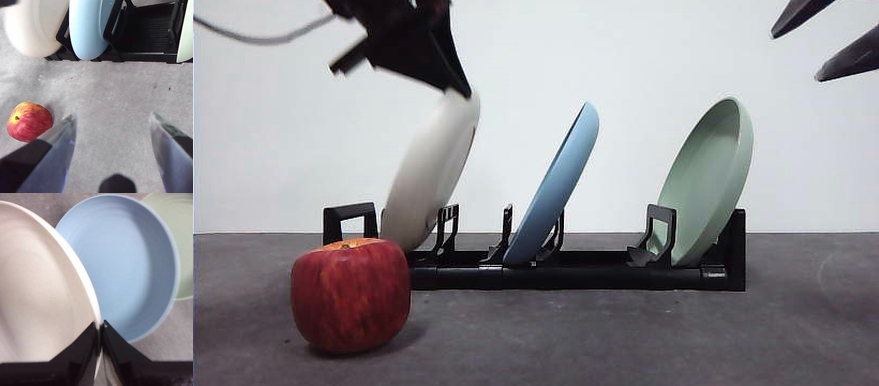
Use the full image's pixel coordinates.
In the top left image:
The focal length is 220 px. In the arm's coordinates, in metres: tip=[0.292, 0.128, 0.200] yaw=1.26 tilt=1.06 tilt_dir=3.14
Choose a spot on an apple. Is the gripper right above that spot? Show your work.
Apple: pixel (30, 121)
Going straight down, the gripper lands at: (184, 176)
Error right in the image ≈ -0.238 m
Error up in the image ≈ 0.099 m
Image right, in the arm's axes = (cos(yaw), sin(yaw)) = (cos(1.26), sin(1.26)) = (0.306, 0.952)
Image up, in the arm's axes = (-sin(yaw), cos(yaw)) = (-0.952, 0.306)
Move = error right · image right + error up · image up = -0.238 · (0.306, 0.952) + 0.099 · (-0.952, 0.306) = (-0.167, -0.196) m
Target = tip + move = (0.292, 0.128) + (-0.167, -0.196) = (0.125, -0.068) m
Length of the move = √((-0.167)² + (-0.196)²) = 0.257 m
Lined up (within 0.02 m)? 0.257 ≥ 0.02, so no
